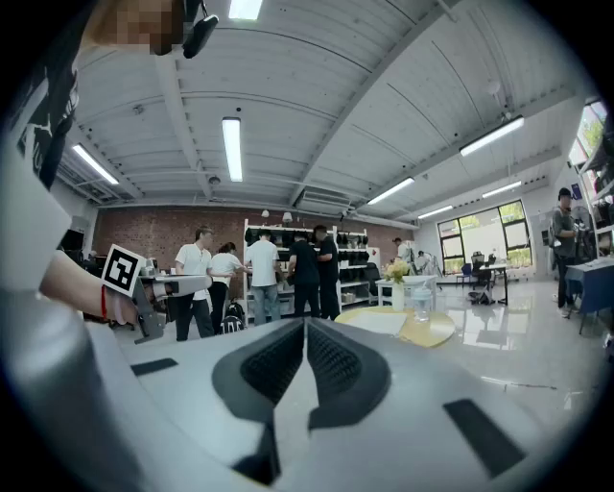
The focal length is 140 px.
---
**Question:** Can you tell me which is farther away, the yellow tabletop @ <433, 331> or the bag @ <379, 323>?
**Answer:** The bag is the farther one.

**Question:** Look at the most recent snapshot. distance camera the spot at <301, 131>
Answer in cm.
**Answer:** Roughly 174 cm.

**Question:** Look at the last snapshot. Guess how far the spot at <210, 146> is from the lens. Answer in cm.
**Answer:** Somewhere near 174 cm.

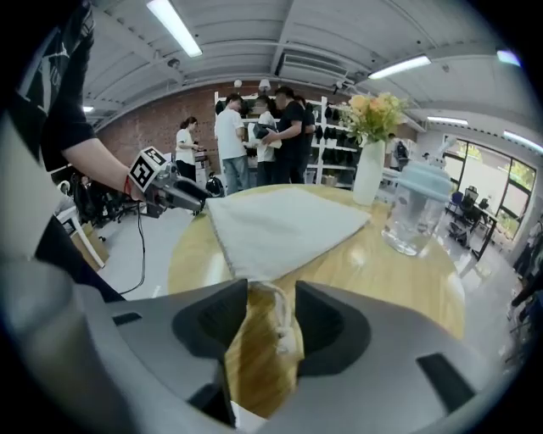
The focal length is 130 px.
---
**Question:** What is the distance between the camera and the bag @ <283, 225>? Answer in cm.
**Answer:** Around 22 cm.

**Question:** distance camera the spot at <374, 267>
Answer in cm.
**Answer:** Depth: 15 cm.

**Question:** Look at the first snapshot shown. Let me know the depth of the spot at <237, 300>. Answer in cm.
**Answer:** Roughly 249 cm.

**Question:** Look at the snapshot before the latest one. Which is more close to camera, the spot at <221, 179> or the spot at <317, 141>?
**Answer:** I'd say the spot at <317, 141>.

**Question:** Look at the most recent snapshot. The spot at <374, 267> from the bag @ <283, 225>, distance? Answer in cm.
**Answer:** About 16 cm.

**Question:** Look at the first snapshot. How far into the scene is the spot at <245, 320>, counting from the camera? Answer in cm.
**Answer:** The camera is 238 cm from the spot at <245, 320>.

